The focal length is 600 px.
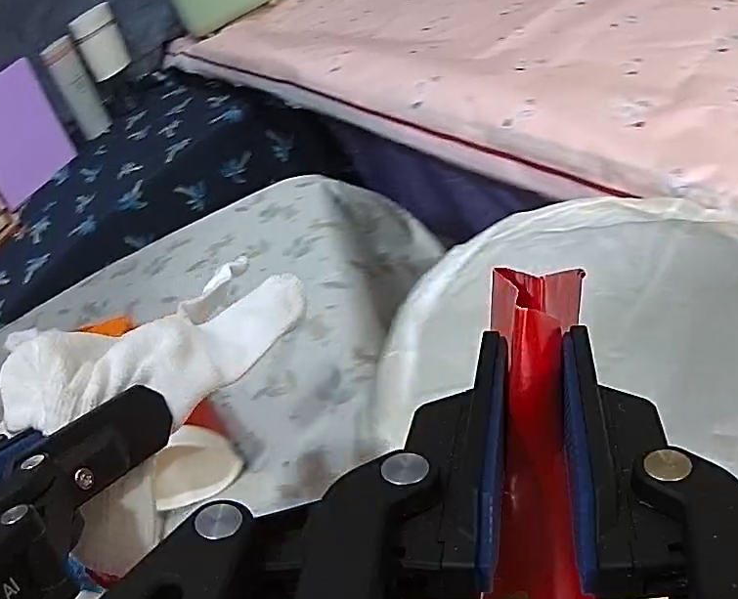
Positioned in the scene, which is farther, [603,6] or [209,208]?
[209,208]

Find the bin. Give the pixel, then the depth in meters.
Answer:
(676, 308), 0.374 meters

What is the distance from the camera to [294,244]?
48.9 centimetres

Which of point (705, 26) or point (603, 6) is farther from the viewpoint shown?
point (603, 6)

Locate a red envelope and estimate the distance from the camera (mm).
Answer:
[537,473], 101 mm

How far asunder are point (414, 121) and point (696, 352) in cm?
29.3

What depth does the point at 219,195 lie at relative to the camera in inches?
34.03

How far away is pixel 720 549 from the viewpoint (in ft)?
0.184

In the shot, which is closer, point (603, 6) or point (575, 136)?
point (575, 136)

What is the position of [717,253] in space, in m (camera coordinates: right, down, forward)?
(0.203, -0.023, 0.313)

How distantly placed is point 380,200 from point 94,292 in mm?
310

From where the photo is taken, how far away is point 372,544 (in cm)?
6.9

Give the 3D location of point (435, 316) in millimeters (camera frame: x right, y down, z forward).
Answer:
(39, 10, 358)

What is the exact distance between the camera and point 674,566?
6.2 cm

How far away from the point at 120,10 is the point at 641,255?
39.79 inches

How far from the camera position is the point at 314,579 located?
6.4 centimetres

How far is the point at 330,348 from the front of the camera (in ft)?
1.284

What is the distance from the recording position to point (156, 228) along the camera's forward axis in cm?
81.6

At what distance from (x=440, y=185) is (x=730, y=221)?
560mm
